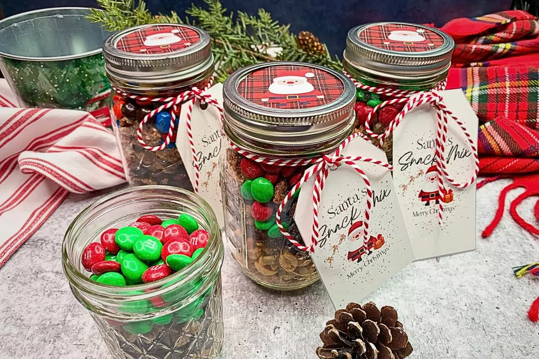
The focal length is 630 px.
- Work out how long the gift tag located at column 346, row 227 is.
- It's about 3.5 inches long.
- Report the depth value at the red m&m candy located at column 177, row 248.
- The camera is 12.2 inches from the red m&m candy located at column 177, row 248.
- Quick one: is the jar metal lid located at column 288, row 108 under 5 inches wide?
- Yes
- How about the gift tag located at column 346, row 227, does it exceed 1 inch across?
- Yes
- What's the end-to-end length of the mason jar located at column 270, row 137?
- Best guess, 4.6 inches.
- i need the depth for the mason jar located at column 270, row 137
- Depth: 12.3 inches.
